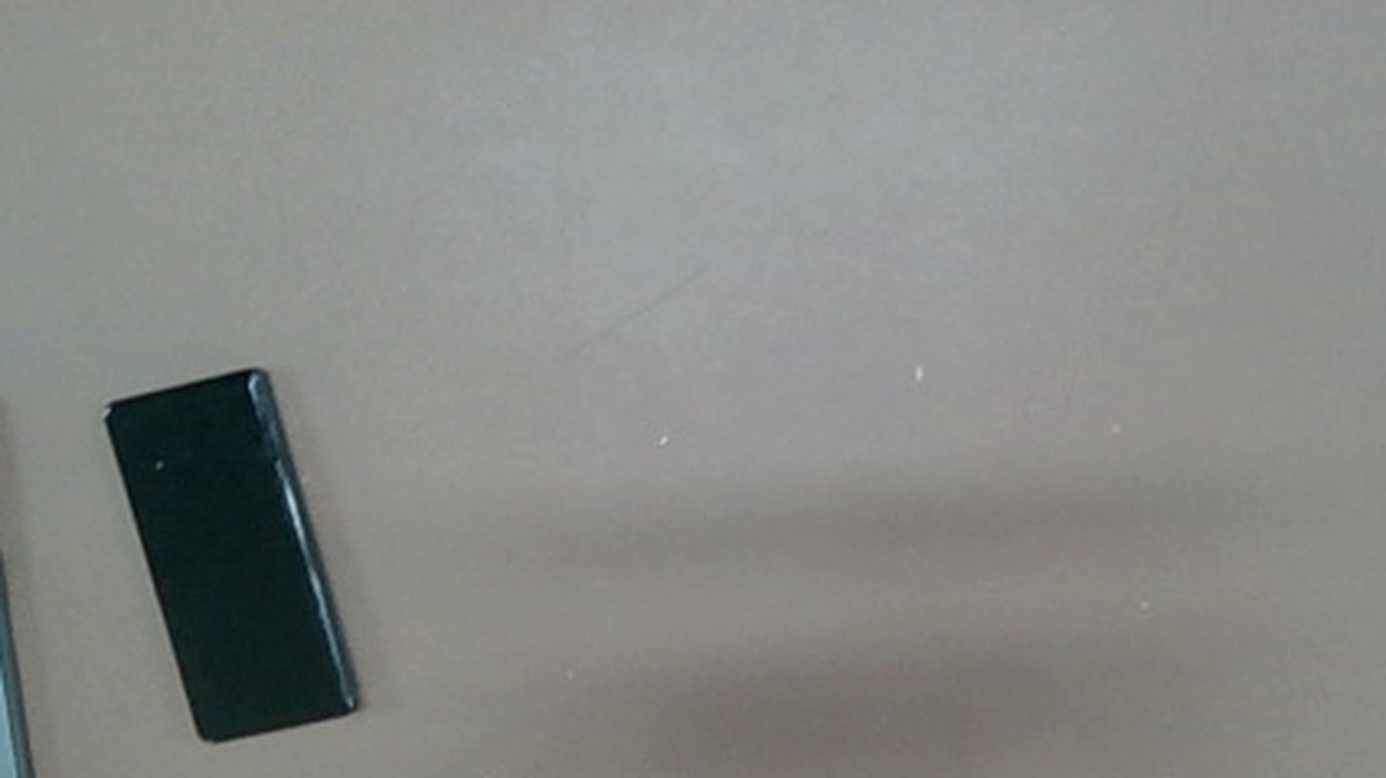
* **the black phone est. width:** 7.4 cm
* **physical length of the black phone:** 16.0 cm
